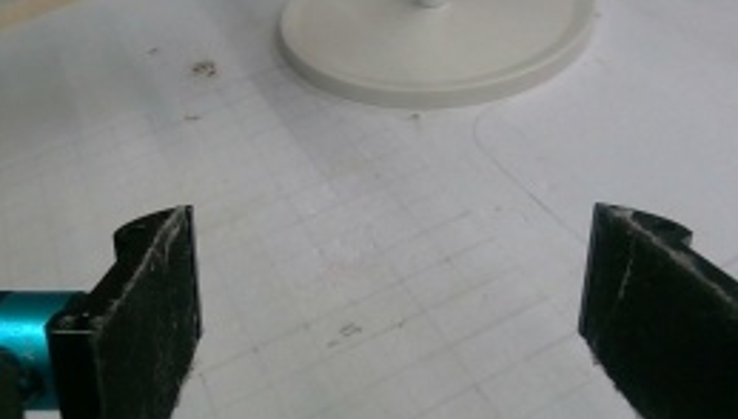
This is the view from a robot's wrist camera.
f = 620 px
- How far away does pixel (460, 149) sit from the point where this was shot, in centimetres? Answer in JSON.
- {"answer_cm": 33.6}
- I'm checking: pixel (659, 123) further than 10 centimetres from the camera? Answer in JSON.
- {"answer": true}
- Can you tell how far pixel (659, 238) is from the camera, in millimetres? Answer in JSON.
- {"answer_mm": 90}
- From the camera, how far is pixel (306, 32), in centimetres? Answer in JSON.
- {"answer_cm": 41.6}
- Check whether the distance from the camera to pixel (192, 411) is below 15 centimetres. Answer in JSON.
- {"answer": false}
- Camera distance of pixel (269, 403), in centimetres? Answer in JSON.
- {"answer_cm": 24.1}
